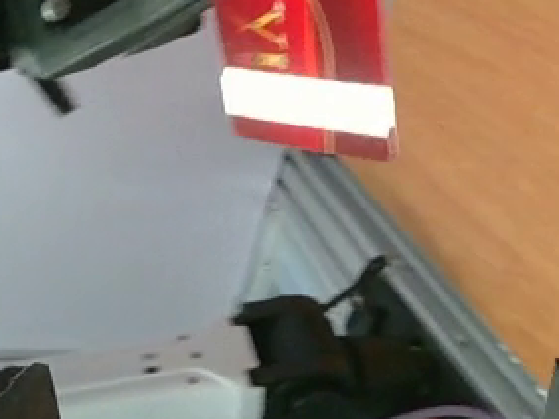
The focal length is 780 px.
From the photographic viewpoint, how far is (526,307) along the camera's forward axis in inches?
20.34

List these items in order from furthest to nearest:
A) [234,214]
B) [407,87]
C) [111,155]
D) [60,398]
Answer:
[234,214], [111,155], [407,87], [60,398]

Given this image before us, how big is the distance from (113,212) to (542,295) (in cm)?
45.6

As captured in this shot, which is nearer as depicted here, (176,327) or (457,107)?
(457,107)

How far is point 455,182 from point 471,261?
0.06m

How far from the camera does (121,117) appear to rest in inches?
29.60

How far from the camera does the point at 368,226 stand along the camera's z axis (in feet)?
2.26

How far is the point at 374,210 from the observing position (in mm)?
689

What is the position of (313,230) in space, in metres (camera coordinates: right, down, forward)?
(0.034, 0.019, 0.774)

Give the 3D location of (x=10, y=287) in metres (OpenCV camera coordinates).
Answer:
(-0.273, 0.078, 0.806)

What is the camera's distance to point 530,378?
510mm

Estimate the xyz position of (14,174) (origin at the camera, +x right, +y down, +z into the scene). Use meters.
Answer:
(-0.251, -0.034, 0.743)

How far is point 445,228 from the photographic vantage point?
1.965ft

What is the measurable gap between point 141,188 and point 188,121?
86 mm

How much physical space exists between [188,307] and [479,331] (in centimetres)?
42.9

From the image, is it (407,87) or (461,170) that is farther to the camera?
(407,87)

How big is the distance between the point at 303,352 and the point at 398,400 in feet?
0.30

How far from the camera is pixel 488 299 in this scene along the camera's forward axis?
550 mm

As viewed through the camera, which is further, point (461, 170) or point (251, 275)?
point (251, 275)

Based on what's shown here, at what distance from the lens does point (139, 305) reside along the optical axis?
2.885ft

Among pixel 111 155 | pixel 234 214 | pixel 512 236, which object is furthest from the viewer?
pixel 234 214

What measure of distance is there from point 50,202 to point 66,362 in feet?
0.97

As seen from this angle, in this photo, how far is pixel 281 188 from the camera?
0.85 meters
